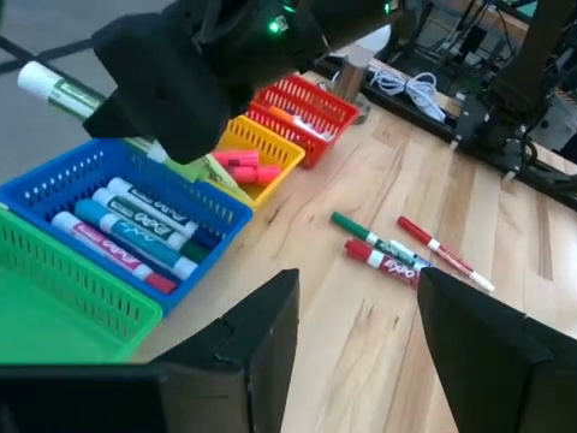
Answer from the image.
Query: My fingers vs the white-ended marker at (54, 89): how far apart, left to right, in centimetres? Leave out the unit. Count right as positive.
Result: -17.5
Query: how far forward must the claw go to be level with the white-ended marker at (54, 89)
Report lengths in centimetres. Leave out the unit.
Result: 14.8
